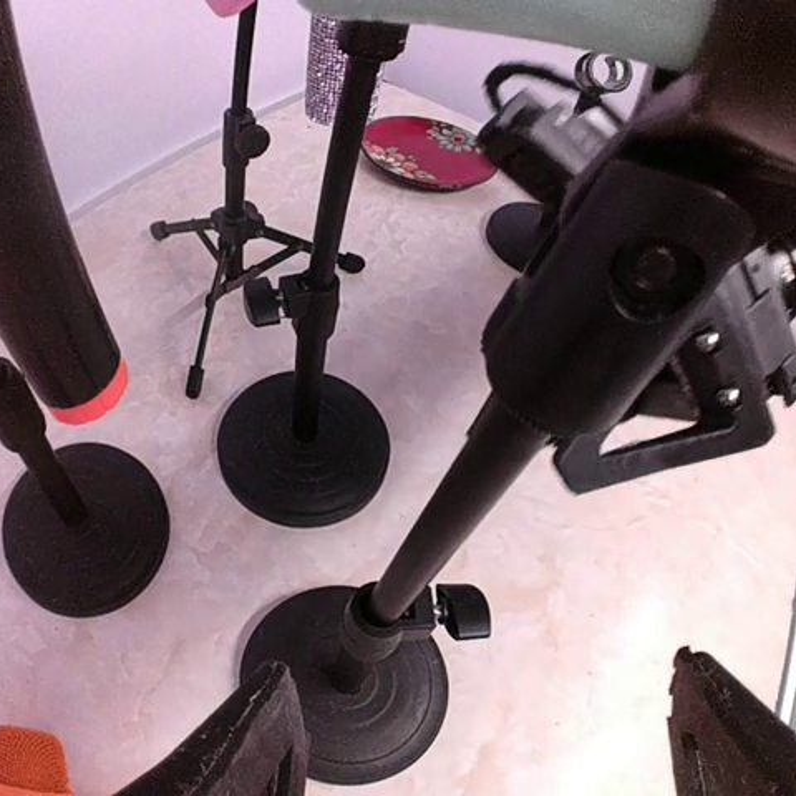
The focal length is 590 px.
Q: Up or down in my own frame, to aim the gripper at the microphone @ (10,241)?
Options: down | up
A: up
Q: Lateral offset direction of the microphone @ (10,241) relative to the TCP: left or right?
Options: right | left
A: left
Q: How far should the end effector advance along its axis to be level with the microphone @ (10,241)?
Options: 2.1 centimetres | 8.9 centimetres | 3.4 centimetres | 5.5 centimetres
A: 5.5 centimetres
